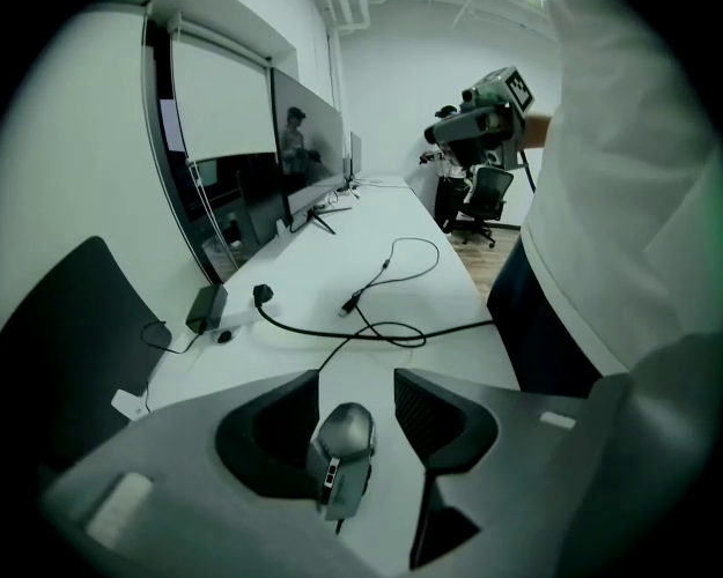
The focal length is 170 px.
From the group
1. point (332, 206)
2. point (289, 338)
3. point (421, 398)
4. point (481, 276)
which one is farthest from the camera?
point (481, 276)

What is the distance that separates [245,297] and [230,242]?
2.078 ft

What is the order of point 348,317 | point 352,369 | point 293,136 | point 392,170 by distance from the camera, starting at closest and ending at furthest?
point 352,369, point 348,317, point 293,136, point 392,170

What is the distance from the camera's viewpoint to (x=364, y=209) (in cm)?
78.3

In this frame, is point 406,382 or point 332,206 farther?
point 332,206

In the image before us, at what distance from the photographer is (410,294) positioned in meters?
0.329

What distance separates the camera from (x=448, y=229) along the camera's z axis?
2080 mm

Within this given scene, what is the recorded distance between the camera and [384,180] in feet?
4.967

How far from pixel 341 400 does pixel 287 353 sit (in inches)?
4.31

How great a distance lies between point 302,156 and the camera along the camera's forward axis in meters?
0.396

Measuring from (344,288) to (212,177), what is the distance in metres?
0.743

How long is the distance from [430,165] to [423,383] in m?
2.629

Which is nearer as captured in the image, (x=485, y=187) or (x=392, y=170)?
(x=485, y=187)

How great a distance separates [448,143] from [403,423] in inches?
12.90

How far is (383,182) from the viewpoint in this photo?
4.790 ft

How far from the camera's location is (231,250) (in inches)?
28.39

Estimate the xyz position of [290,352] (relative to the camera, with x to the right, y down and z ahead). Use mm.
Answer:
(-106, 96, 245)

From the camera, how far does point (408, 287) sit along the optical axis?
34.5cm

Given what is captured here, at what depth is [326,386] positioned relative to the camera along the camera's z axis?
20.4 centimetres

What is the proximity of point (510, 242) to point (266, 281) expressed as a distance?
3005 mm

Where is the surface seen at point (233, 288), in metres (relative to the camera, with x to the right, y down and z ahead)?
(-0.320, 0.000, 0.377)

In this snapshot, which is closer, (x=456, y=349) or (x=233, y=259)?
(x=456, y=349)

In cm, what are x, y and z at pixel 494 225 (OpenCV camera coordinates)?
(219.6, -103.3, 237.3)
